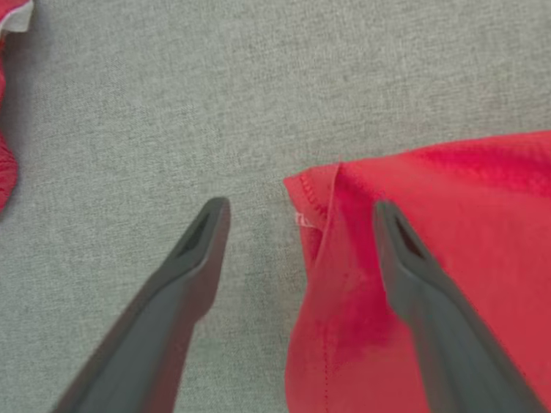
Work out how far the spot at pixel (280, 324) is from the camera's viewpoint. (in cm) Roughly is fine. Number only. 16
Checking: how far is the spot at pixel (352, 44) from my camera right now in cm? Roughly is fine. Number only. 15
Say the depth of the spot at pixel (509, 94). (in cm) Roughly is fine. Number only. 14
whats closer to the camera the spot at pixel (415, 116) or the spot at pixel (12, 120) spot at pixel (415, 116)
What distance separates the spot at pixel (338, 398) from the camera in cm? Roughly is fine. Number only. 15
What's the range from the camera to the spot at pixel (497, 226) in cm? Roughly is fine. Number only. 14
